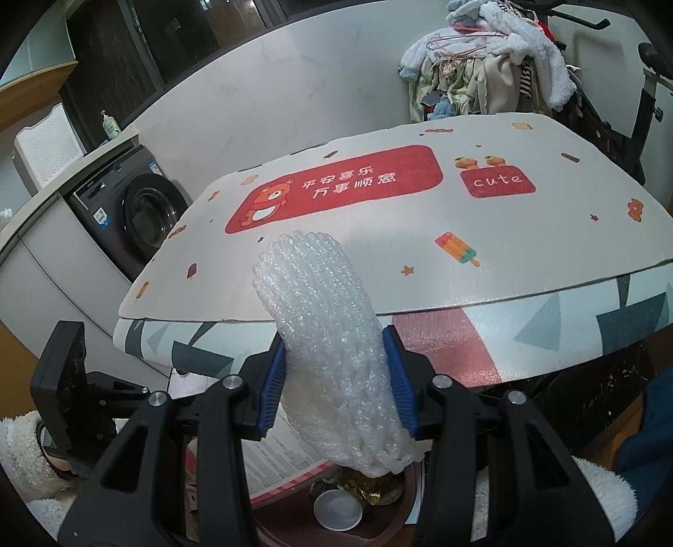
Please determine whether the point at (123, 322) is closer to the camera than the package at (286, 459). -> nope
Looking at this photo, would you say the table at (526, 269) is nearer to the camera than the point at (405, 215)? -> yep
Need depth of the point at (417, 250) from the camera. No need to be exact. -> roughly 24 centimetres
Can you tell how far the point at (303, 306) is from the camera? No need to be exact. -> roughly 10 centimetres
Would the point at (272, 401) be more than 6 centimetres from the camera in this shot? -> yep
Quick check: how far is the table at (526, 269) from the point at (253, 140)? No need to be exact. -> roughly 130 centimetres
